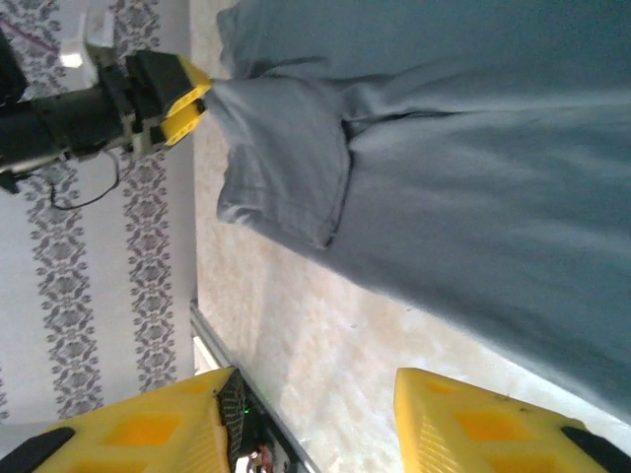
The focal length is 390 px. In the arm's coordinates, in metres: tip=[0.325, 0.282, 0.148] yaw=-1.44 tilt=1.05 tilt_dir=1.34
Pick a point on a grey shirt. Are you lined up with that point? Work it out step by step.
Grey shirt: at (473, 148)
Spot straight below the gripper: (589, 298)
Error right in the picture ~ -0.059 m
Error up in the picture ~ 0.067 m
Picture right, in the arm's axes = (cos(yaw), sin(yaw)) = (cos(-1.44), sin(-1.44)) = (0.130, -0.991)
Picture up, in the arm's axes = (-sin(yaw), cos(yaw)) = (0.991, 0.130)
Move = error right * picture right + error up * picture up = -0.059 * (0.130, -0.991) + 0.067 * (0.991, 0.130) = (0.059, 0.067) m
Target = tip + move = (0.325, 0.282) + (0.059, 0.067) = (0.384, 0.349) m
Length of the move = sqrt(0.059**2 + 0.067**2) = 0.089 m
Lined up (within 0.02 m)? 0.089 >= 0.02, so no
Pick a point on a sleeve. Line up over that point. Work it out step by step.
Sleeve: at (286, 168)
Spot straight below the gripper: (589, 298)
Error right in the picture ~ -0.260 m
Error up in the picture ~ 0.065 m
Picture right, in the arm's axes = (cos(yaw), sin(yaw)) = (cos(-1.44), sin(-1.44)) = (0.130, -0.991)
Picture up, in the arm's axes = (-sin(yaw), cos(yaw)) = (0.991, 0.130)
Move = error right * picture right + error up * picture up = -0.260 * (0.130, -0.991) + 0.065 * (0.991, 0.130) = (0.031, 0.266) m
Target = tip + move = (0.325, 0.282) + (0.031, 0.266) = (0.356, 0.548) m
Length of the move = sqrt(0.031**2 + 0.266**2) = 0.268 m
Already lined up (within 0.02 m)? 0.268 >= 0.02, so no
